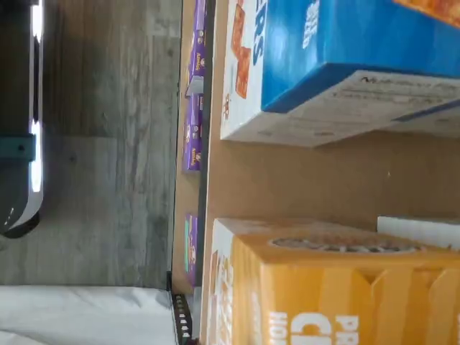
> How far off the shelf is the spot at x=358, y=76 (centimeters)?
20.1
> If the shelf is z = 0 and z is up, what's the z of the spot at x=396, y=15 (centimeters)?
21.4
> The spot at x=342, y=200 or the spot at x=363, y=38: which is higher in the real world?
spot at x=363, y=38
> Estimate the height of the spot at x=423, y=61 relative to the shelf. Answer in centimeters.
21.4
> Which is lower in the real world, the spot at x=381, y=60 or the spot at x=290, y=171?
spot at x=290, y=171
